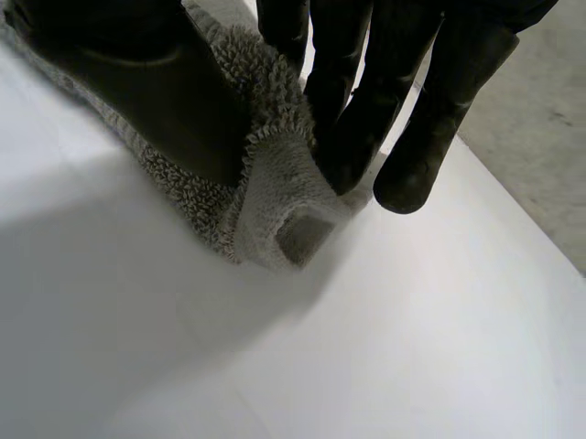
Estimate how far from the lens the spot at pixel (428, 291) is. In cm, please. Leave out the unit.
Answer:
30.8
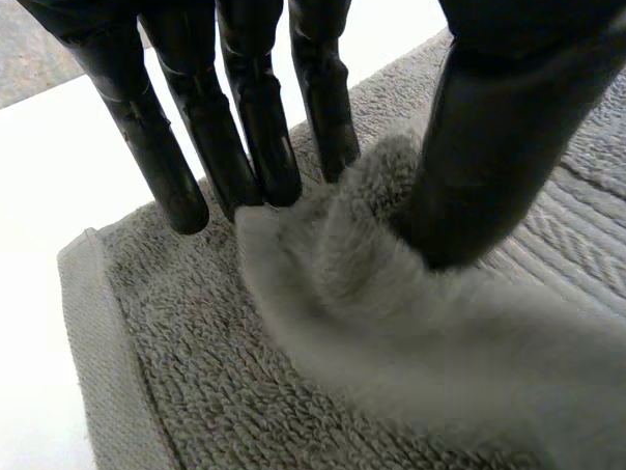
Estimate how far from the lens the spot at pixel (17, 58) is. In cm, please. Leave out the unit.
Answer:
45.5
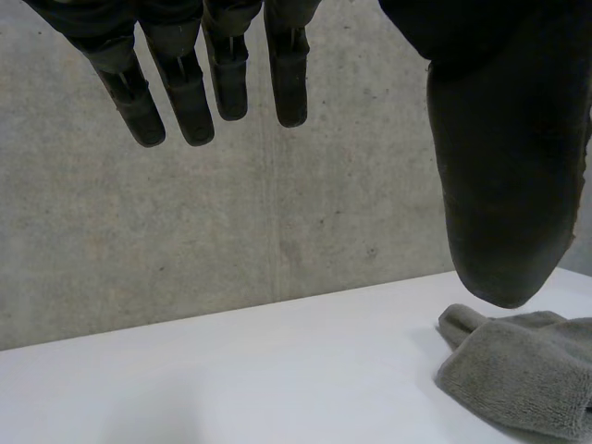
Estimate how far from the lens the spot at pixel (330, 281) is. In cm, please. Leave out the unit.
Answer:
75.8
